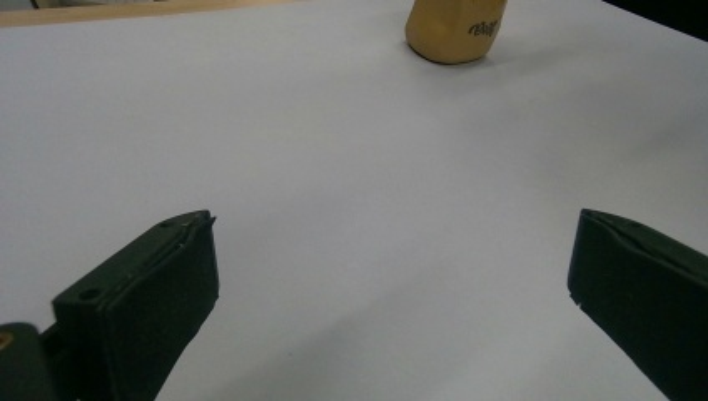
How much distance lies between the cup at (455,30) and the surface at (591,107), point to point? ~13.3 cm
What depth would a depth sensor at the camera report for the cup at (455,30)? ~30.3 cm
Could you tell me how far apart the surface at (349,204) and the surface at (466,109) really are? ~14.2 cm
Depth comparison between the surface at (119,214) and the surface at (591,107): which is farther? the surface at (591,107)
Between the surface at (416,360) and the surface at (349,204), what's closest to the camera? the surface at (416,360)
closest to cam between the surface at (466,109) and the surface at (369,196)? the surface at (369,196)
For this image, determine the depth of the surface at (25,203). ~17.1 cm
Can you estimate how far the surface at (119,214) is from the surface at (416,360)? ~15.1 cm
